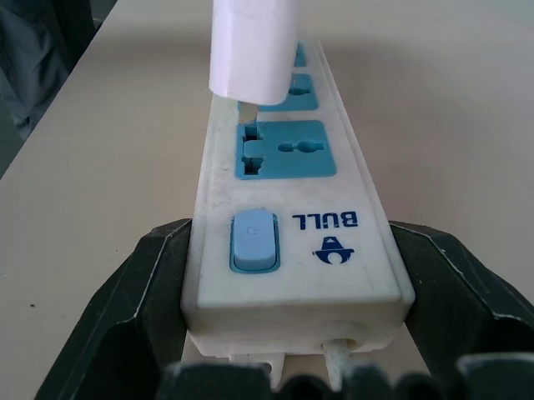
* **width (the blue switch) (cm):** 1.2
* **point-to-point distance the blue switch–the white charger (cm):** 5.1
* **the blue switch distance from lens (cm):** 8.0
* **lens-to-white charger distance (cm):** 8.7
